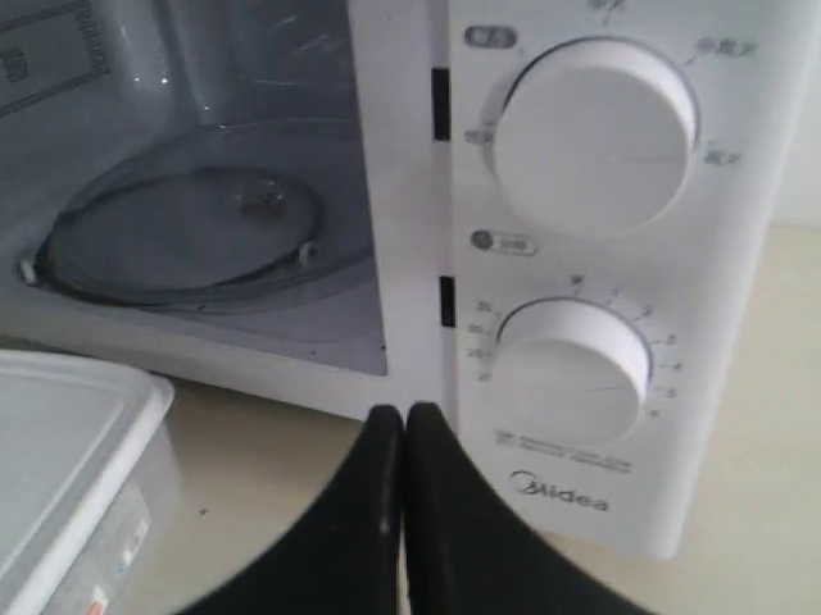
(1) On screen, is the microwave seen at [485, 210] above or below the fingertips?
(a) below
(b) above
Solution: b
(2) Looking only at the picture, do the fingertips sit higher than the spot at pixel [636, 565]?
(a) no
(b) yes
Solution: b
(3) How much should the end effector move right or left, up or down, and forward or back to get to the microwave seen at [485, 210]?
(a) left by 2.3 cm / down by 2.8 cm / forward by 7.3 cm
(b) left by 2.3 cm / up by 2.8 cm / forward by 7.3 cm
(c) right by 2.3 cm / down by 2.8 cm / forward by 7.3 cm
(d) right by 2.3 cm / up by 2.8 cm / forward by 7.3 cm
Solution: d
